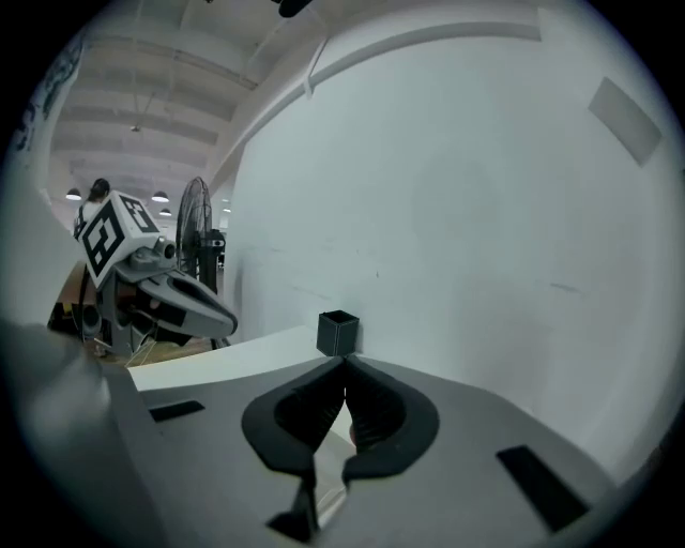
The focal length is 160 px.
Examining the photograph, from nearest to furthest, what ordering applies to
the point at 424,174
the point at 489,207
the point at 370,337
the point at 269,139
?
1. the point at 489,207
2. the point at 424,174
3. the point at 370,337
4. the point at 269,139

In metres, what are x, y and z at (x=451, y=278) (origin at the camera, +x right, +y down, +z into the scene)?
(0.265, 0.012, 0.360)

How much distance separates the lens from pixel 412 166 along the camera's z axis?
1.342 ft

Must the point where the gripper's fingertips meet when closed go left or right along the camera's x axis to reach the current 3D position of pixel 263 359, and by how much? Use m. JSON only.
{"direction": "left", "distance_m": 0.220}

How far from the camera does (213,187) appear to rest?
2611 mm

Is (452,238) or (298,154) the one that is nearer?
(452,238)

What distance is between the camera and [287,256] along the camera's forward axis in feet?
2.459

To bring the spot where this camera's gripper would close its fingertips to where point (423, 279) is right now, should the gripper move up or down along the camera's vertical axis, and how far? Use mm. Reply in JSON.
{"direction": "up", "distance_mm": 38}

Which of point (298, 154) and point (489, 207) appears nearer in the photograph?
point (489, 207)

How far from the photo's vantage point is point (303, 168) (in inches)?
27.73

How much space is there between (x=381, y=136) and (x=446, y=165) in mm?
265

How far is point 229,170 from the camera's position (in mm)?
1961

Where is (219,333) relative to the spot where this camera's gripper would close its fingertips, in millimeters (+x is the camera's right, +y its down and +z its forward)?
(-121, 8, 31)

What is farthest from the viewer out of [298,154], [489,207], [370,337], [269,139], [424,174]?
[269,139]

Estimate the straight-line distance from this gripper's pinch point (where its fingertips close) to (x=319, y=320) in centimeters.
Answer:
39.8

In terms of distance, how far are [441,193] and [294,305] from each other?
0.694m

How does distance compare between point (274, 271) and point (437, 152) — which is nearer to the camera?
point (437, 152)

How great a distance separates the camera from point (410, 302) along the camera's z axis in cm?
42.1

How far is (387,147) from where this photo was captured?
0.452 meters

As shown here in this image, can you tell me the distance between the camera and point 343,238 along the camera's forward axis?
0.556m

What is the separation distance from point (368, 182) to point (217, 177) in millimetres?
3200

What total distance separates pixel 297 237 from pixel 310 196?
192mm

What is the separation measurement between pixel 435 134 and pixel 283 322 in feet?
3.213

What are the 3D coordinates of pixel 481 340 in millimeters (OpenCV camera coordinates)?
(333, 163, 308)

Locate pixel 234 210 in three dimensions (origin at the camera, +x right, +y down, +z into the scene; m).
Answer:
(-1.053, -0.616, 1.327)

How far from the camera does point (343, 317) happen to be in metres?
0.527

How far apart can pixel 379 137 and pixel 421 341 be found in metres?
0.679
